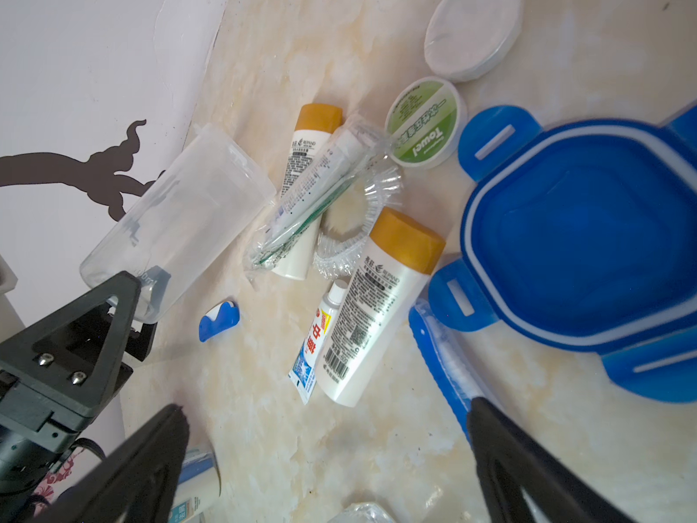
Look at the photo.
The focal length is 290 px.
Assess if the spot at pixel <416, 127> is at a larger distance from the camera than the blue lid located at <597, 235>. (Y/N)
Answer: Y
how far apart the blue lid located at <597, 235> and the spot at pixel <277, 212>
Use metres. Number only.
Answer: 0.170
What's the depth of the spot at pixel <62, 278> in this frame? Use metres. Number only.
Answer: 0.526
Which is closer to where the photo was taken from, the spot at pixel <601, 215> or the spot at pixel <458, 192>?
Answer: spot at pixel <601, 215>
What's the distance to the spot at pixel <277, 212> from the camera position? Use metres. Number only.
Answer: 0.200
